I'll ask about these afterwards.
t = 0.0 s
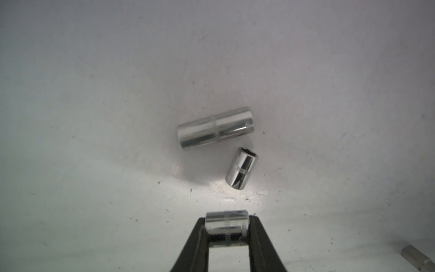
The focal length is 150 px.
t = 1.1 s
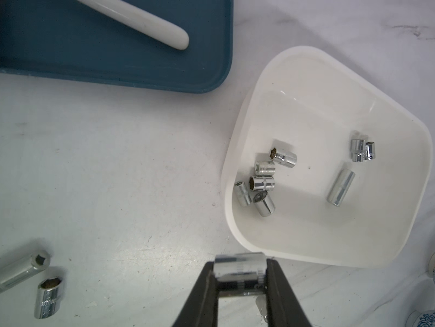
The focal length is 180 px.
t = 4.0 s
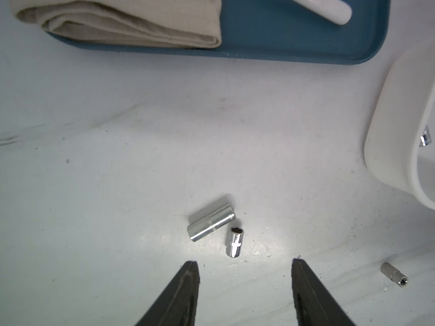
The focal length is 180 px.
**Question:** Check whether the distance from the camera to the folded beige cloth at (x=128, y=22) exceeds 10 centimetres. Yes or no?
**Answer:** Yes

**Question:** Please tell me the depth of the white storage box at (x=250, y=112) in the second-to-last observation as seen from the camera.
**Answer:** 13.3 centimetres

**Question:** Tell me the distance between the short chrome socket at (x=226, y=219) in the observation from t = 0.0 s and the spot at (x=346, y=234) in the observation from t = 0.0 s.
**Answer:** 14.6 centimetres

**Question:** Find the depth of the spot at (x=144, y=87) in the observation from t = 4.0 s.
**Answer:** 16.9 centimetres

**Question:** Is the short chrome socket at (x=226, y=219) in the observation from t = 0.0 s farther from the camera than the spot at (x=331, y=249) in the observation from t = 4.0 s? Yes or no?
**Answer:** No

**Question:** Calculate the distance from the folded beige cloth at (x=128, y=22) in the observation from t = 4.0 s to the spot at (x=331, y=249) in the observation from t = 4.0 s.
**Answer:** 29.1 centimetres

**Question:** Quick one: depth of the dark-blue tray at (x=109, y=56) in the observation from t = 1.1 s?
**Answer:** 16.1 centimetres

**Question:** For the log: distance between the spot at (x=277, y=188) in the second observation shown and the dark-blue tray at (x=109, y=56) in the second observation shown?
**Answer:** 20.4 centimetres

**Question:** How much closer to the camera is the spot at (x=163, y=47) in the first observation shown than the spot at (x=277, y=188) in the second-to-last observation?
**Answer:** 12.7 centimetres

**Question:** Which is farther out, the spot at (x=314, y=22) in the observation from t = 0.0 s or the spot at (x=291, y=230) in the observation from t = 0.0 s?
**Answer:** The spot at (x=291, y=230) in the observation from t = 0.0 s

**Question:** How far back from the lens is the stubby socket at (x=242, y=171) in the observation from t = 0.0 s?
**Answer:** 10.5 centimetres

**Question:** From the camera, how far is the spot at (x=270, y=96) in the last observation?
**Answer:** 17.8 centimetres

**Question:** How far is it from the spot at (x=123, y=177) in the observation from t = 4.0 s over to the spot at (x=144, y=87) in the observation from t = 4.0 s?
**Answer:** 7.9 centimetres

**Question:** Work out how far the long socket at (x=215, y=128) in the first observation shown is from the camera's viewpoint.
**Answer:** 9.7 centimetres

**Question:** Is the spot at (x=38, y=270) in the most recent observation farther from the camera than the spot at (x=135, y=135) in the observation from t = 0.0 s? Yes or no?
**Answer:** Yes

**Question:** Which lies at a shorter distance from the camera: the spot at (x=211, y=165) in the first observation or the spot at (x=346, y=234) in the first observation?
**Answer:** The spot at (x=211, y=165) in the first observation

